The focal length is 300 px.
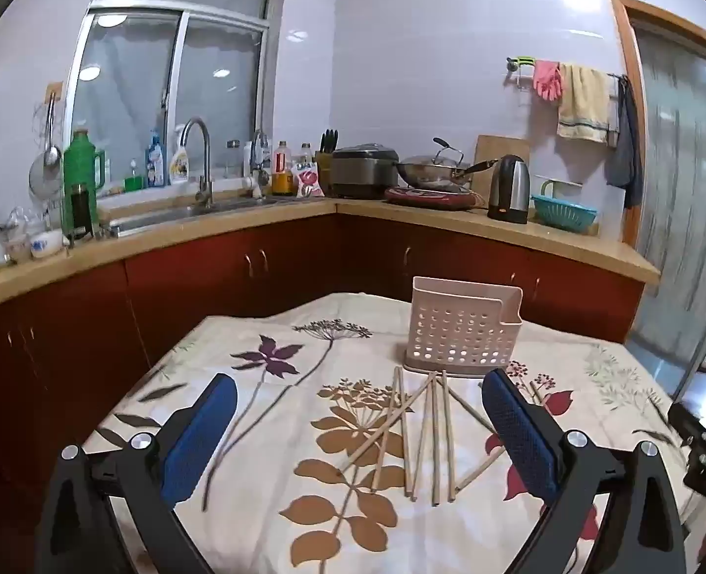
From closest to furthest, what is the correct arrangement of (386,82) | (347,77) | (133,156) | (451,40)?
(133,156) < (451,40) < (386,82) < (347,77)

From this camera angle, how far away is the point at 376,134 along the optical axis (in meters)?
1.533

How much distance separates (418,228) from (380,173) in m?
0.393

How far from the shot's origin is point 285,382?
44.6 cm

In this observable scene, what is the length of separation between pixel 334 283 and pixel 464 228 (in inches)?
23.02

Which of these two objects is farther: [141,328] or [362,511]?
[141,328]

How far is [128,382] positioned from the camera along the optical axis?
62.5 centimetres

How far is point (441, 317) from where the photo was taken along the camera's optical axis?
17.21 inches

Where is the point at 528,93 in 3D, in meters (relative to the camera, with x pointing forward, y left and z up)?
(0.983, -0.785, 0.880)

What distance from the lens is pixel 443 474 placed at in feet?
0.951

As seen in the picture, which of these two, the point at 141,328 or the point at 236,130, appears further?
the point at 236,130

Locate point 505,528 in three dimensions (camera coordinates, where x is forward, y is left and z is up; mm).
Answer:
(209, -159, -252)

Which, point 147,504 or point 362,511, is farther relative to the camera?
point 362,511

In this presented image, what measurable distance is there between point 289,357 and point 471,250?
2.031 feet

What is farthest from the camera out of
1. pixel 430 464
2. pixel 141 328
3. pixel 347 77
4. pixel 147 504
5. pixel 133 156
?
pixel 347 77

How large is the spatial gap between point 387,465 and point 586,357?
0.502 meters

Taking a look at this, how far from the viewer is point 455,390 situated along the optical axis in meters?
0.435

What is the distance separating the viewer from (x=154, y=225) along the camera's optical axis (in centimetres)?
68.4

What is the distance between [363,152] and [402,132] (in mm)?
449

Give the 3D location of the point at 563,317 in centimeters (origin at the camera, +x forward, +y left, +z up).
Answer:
(72.0, -61.0, -8.6)

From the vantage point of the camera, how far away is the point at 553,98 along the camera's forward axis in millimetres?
843

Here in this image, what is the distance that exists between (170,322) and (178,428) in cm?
78.6

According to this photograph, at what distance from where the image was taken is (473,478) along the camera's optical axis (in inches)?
10.95
